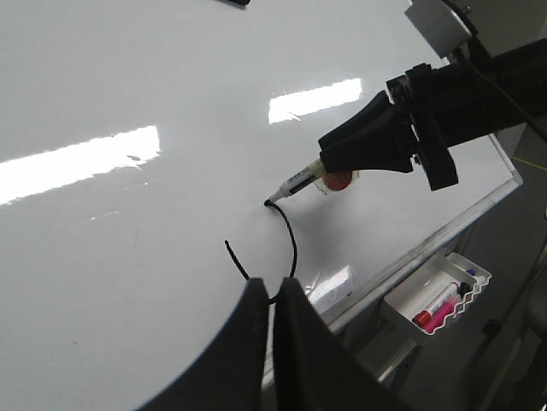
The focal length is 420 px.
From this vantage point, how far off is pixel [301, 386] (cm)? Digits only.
7

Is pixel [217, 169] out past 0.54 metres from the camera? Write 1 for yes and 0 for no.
0

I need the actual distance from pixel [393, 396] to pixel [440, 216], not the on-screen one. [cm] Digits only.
54

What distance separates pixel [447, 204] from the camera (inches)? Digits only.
23

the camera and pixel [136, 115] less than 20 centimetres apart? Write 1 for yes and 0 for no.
0

